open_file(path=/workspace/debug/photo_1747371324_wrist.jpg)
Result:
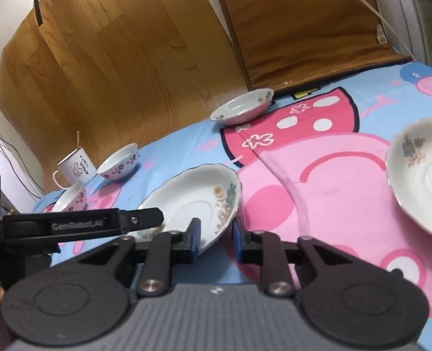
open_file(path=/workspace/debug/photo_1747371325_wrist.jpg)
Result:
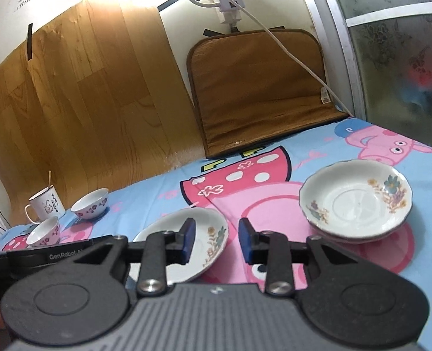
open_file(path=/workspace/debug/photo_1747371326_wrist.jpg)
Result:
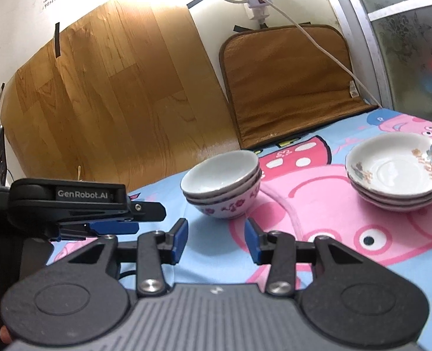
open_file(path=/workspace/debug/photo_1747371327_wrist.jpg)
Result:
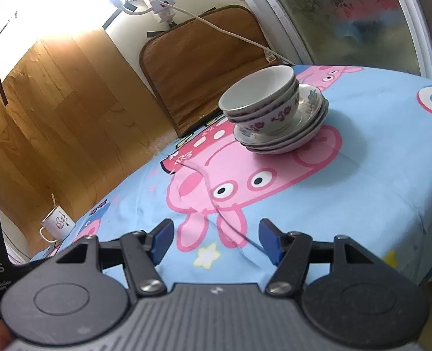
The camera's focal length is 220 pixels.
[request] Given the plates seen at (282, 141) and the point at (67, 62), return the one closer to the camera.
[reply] the plates seen at (282, 141)
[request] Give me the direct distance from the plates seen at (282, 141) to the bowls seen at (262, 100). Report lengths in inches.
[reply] 1.8 in
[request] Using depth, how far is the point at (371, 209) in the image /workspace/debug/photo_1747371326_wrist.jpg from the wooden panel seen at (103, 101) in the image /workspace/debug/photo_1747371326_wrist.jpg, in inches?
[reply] 24.6 in
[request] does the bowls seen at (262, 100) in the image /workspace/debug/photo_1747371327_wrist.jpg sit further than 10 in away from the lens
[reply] nope
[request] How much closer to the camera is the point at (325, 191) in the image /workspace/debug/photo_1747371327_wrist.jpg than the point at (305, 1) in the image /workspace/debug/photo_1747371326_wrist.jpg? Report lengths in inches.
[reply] 10.4 in
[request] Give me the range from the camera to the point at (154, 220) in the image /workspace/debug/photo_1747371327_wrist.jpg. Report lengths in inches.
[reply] 11.2 in
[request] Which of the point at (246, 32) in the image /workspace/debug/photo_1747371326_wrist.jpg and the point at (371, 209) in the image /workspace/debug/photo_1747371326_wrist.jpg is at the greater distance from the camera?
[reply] the point at (246, 32) in the image /workspace/debug/photo_1747371326_wrist.jpg
